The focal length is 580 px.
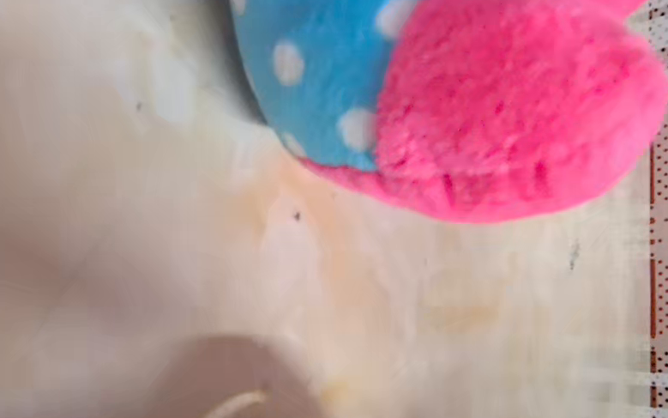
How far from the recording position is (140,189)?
0.389 feet

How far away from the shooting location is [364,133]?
112mm

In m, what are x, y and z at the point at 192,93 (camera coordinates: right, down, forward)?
(-0.033, -0.024, 0.133)

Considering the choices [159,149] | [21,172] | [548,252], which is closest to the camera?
[21,172]

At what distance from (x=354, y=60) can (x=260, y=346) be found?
0.069 m

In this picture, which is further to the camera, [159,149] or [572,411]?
[572,411]

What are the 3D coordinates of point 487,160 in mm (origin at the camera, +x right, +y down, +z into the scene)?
(24, -6, 104)

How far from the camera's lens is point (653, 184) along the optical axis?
610 mm

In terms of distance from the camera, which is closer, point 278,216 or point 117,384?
point 117,384

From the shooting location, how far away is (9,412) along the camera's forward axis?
9.0 cm

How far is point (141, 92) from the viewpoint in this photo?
121mm

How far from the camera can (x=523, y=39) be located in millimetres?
101

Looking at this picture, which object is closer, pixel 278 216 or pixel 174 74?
pixel 174 74

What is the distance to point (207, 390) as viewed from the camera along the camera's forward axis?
127 millimetres

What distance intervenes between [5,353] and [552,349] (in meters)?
0.293

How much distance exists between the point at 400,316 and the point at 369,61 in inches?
4.30

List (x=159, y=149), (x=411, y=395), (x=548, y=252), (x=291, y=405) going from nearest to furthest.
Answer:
(x=159, y=149)
(x=291, y=405)
(x=411, y=395)
(x=548, y=252)

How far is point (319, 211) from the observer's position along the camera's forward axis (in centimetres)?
16.9

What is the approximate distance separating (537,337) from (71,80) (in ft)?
0.863

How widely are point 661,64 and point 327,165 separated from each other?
0.056m

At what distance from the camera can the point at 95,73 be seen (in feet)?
0.372

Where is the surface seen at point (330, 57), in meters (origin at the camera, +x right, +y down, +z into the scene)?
(-0.002, -0.024, 0.111)

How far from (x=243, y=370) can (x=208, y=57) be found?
0.069 metres
